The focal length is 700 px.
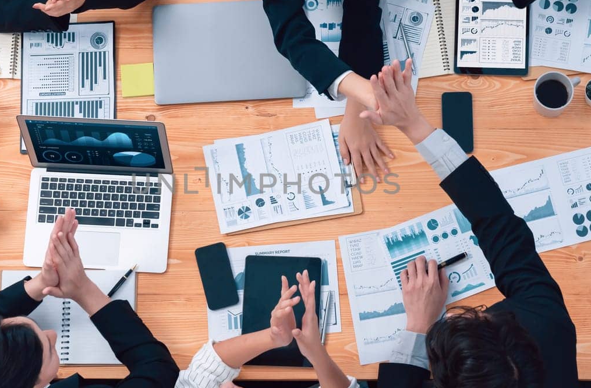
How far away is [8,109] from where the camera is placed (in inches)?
68.8

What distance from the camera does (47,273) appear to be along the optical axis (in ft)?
5.13

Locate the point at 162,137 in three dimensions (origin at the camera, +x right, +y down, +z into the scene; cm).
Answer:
(-30, -13, 156)

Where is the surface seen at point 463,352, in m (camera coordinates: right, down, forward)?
(0.32, 0.30, 1.35)

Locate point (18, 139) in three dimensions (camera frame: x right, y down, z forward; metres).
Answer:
(-0.70, -0.14, 1.73)

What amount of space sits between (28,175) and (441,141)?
1009 millimetres

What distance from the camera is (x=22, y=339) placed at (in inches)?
55.8

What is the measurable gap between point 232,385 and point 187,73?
0.78 meters

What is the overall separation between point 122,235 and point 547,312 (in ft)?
3.21

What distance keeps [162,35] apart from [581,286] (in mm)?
1205

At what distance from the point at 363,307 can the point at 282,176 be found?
1.22 feet

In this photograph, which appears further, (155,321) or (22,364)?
(155,321)

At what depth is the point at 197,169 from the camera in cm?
173

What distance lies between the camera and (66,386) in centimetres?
153

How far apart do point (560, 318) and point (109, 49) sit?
1.26 metres

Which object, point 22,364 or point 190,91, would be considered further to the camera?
point 190,91

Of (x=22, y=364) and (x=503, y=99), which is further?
(x=503, y=99)

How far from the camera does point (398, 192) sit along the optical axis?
5.68 ft

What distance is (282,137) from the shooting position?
5.74 feet

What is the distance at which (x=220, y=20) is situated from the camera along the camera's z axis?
5.90ft

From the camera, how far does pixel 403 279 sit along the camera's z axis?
1655 millimetres
